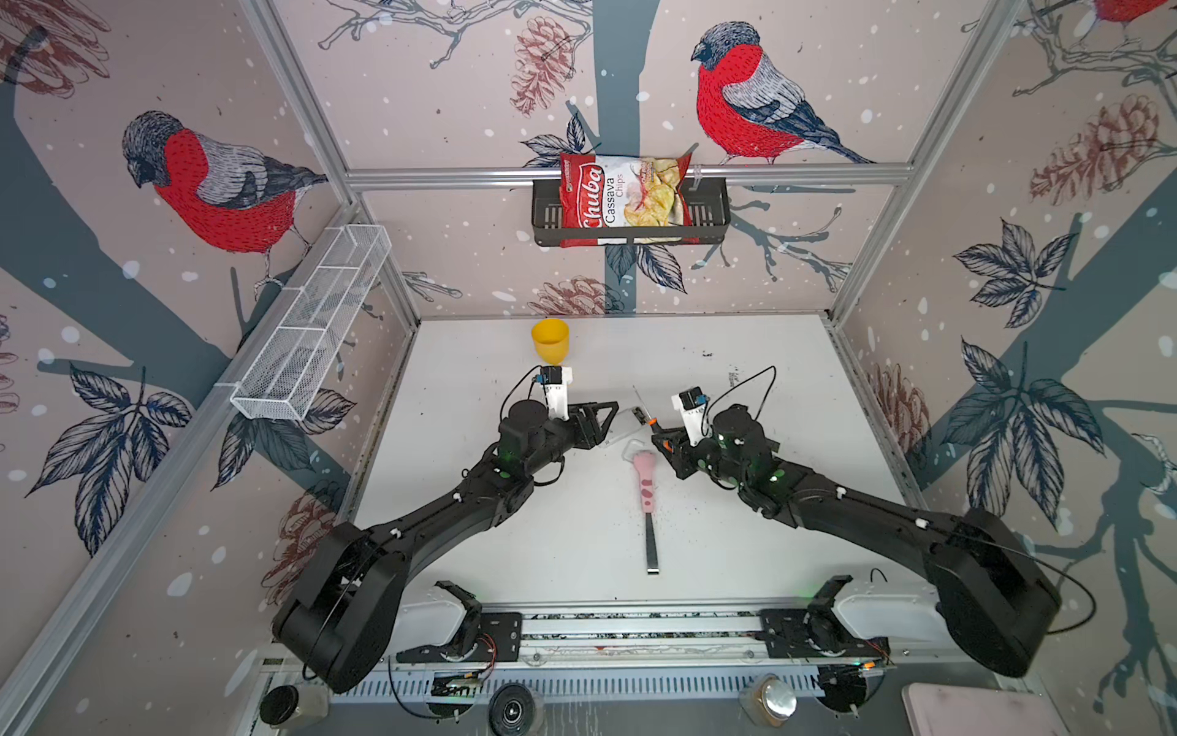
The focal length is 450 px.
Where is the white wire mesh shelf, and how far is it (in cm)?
(345, 258), 91.9 cm
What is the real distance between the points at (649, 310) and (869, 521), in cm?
84.3
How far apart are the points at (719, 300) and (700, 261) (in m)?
0.15
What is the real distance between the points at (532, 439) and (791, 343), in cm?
82.4
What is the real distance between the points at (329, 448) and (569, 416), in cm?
53.6
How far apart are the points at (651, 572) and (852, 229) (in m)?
0.91
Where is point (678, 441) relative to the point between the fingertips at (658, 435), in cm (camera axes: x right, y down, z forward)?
2.5, -0.5, -8.3
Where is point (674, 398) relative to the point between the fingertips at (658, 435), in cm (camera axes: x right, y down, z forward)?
1.8, -7.7, -8.0
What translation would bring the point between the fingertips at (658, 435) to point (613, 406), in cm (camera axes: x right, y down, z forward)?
-8.5, -6.2, -6.0
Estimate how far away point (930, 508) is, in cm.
93.3
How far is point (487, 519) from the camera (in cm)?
58.6
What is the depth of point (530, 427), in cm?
62.7
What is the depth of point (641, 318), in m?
1.27
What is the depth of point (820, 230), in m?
1.08
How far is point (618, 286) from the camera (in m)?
1.21
